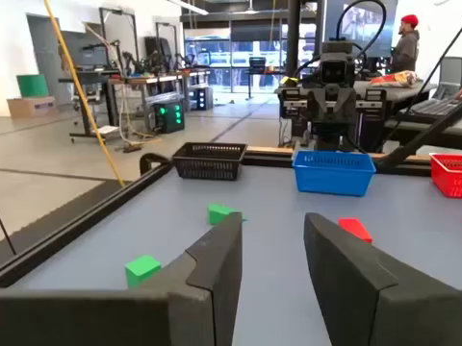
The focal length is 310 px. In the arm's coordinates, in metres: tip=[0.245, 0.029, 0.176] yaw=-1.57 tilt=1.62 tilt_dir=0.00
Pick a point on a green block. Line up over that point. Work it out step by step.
Green block: pixel (141, 268)
Going straight down, the gripper lands: below the picture
Error right in the picture ~ -0.129 m
Error up in the picture ~ 0.196 m
Picture right, in the arm's axes = (cos(yaw), sin(yaw)) = (cos(-1.57), sin(-1.57)) = (0.001, -1.000)
Picture up, in the arm's axes = (-sin(yaw), cos(yaw)) = (1.000, 0.001)
Move = error right * picture right + error up * picture up = -0.129 * (0.001, -1.000) + 0.196 * (1.000, 0.001) = (0.196, 0.129) m
Target = tip + move = (0.245, 0.029) + (0.196, 0.129) = (0.441, 0.158) m
Distance to move = sqrt(0.196**2 + 0.129**2) = 0.235 m
Lined up to begin with (within 0.02 m)? 0.235 >= 0.02, so no
